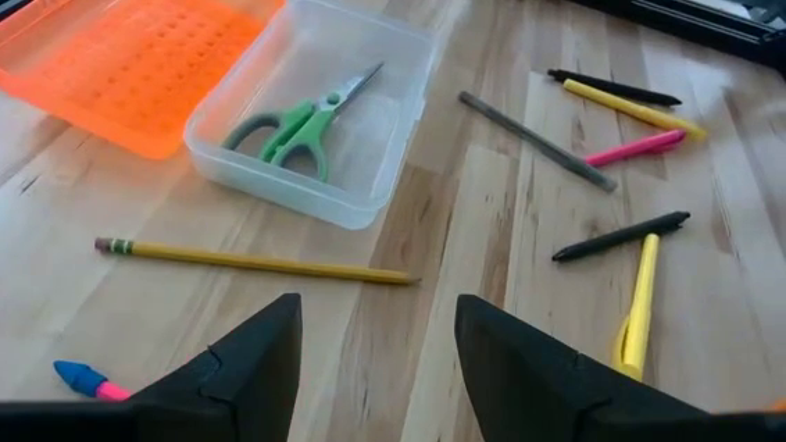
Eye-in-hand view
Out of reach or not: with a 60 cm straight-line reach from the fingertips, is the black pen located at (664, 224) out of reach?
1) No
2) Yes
1
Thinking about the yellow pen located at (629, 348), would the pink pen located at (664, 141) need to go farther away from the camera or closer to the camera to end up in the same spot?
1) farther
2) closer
2
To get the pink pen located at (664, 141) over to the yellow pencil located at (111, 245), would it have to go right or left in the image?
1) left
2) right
1
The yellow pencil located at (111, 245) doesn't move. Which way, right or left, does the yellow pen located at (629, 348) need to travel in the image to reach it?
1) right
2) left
2
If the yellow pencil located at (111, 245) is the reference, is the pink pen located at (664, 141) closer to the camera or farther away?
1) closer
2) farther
2
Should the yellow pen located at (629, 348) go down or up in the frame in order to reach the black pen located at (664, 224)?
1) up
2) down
1
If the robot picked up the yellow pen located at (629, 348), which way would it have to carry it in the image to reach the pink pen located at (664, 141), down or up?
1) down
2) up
2
